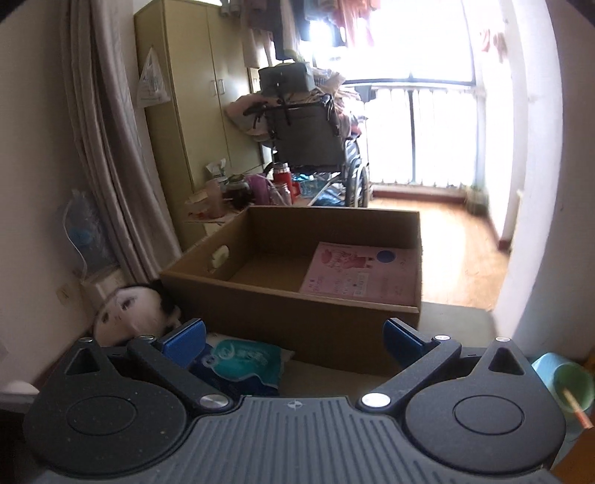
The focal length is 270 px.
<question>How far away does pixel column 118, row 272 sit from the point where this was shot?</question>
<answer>Approximately 1.077 m.</answer>
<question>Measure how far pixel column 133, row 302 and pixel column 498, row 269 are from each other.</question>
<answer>Looks like 1.705 m.</answer>
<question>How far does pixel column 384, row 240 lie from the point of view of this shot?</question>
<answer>Estimated at 0.532 m.</answer>
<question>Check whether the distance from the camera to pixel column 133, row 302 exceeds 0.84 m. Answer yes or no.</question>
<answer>no</answer>
